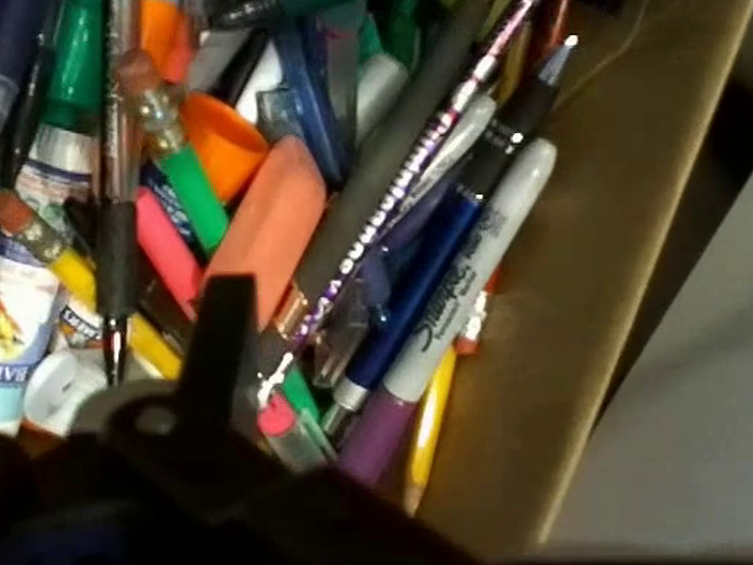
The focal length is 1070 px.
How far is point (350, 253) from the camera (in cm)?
28.8
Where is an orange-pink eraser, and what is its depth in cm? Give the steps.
Location: (284, 204)
Edges: (237, 211), (306, 246)
Apparent size = sqrt((306 - 237)**2 + (246 - 211)**2) = 77 px
Real size ~ 2.1 cm
Distance from the camera = focal length * real size / apparent size = 1070 * 2.1 / 77 = 29.2 cm
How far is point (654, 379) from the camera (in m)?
0.360
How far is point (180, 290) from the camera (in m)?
0.274
